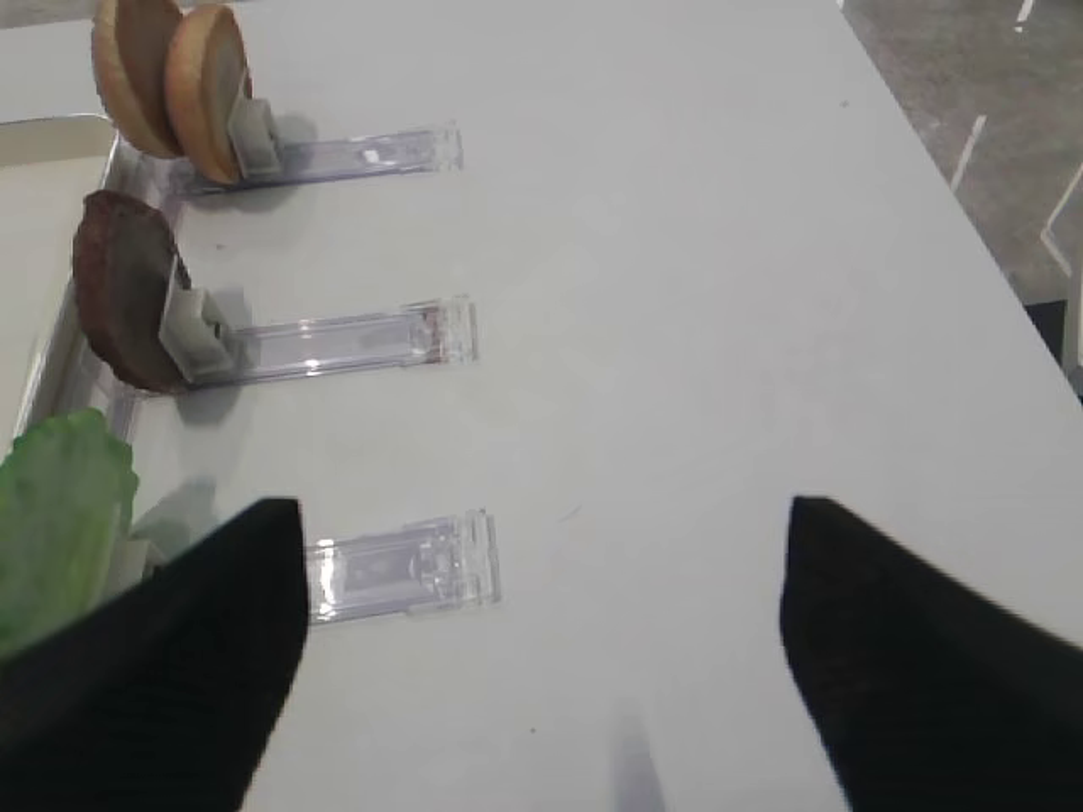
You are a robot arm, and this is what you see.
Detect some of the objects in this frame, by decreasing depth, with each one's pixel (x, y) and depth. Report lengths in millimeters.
- white tray: [48, 166], 517 mm
- clear plastic rail: [434, 149], 510 mm
- tan burger bun: [207, 58], 429 mm
- clear plastic rail: [439, 330], 423 mm
- tan burger bun: [131, 39], 417 mm
- brown burger patty: [124, 249], 348 mm
- clear plastic rail: [450, 562], 345 mm
- green lettuce leaf: [68, 486], 291 mm

